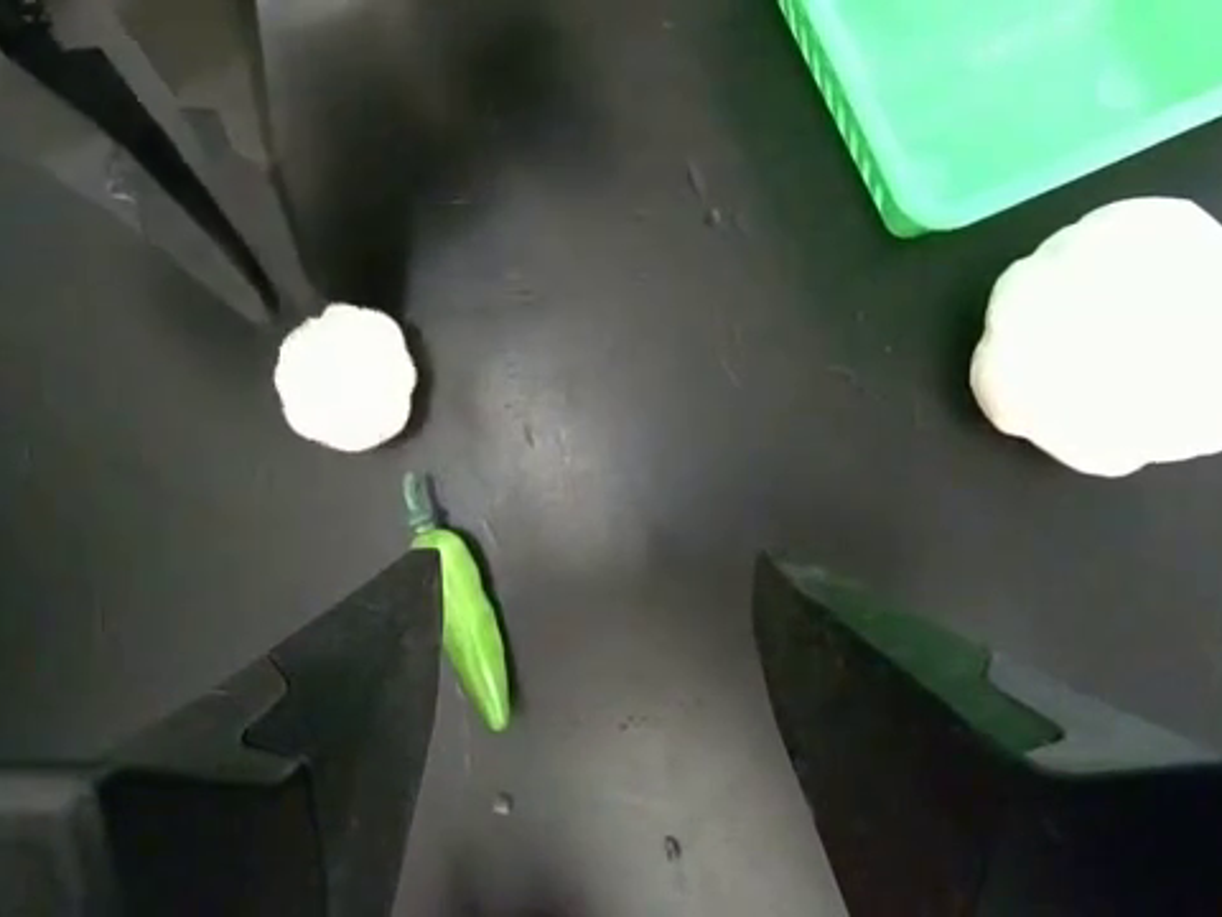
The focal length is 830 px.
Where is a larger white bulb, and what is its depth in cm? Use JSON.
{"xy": [1118, 332], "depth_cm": 16.5}
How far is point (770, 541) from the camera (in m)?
0.208
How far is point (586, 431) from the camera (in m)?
0.219
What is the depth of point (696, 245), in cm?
21.7
